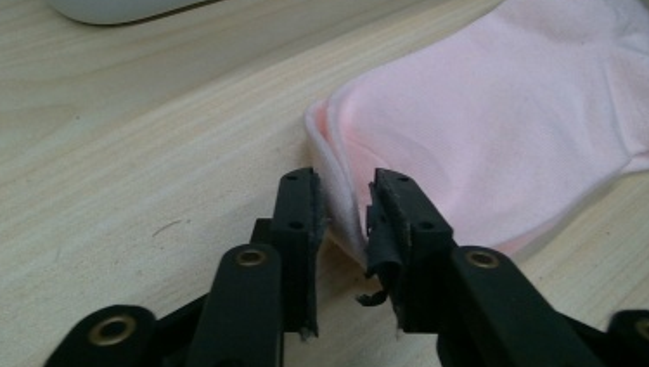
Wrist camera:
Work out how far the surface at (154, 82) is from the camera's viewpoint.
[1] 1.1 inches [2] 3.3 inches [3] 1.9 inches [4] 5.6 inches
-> 4
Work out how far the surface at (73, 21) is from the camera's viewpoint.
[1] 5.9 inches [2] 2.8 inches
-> 1
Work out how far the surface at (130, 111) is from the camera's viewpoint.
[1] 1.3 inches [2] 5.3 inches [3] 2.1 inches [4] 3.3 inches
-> 2
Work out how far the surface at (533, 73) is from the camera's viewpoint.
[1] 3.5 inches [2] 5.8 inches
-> 2
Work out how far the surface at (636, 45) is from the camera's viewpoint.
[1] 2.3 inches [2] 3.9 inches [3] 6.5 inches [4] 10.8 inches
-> 3
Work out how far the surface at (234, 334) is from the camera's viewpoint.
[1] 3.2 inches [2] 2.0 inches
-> 2
